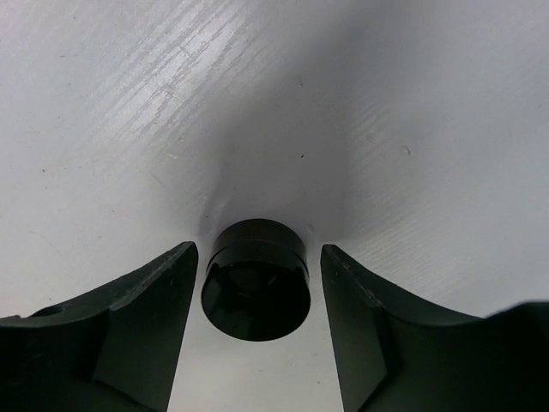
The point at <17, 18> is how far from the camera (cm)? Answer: approx. 11.2 cm
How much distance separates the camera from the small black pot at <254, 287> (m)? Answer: approx. 0.126 m
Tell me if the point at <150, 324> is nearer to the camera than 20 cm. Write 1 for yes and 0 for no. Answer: 1
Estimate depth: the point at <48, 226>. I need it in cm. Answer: approx. 15.3 cm
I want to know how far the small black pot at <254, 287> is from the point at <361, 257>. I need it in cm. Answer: approx. 6.0 cm
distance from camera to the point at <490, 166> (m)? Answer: approx. 0.136 m
